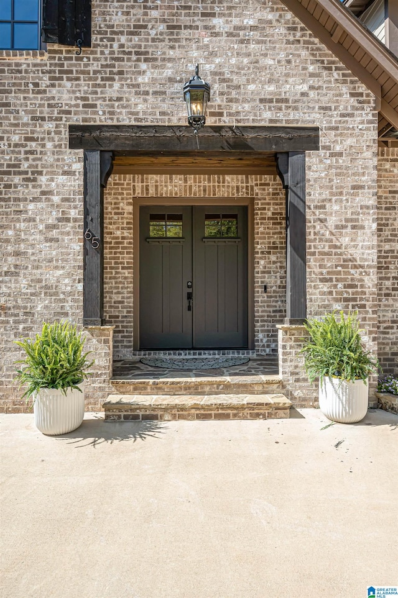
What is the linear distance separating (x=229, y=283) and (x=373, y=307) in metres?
2.34

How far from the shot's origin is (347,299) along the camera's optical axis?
4.88 meters

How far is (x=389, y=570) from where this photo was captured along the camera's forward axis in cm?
210

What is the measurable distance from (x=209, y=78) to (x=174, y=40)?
58 centimetres

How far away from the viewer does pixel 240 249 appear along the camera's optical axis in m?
6.60

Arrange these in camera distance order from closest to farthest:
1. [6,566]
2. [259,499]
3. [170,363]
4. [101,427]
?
1. [6,566]
2. [259,499]
3. [101,427]
4. [170,363]

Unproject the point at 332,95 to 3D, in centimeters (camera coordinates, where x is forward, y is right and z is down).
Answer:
(484, 158, -241)

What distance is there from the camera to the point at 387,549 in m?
2.28

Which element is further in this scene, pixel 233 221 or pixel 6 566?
pixel 233 221

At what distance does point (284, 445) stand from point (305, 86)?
159 inches

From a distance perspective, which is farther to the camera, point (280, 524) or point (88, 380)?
point (88, 380)

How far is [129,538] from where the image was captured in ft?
7.82

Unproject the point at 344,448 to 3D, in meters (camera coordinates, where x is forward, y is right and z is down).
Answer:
(3.71, 1.32, 1.36)

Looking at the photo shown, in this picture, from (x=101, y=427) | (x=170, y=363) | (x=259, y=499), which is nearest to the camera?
(x=259, y=499)

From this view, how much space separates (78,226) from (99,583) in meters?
3.66

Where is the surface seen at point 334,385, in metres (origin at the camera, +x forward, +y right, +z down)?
(4.32, 1.43, 0.92)

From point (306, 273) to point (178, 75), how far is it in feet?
9.03

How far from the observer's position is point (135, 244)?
21.0ft

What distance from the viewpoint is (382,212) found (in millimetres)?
5586

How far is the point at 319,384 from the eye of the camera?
455 centimetres

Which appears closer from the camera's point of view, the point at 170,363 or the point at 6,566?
the point at 6,566

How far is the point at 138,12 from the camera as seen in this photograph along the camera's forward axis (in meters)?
4.71

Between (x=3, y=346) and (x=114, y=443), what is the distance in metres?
1.90
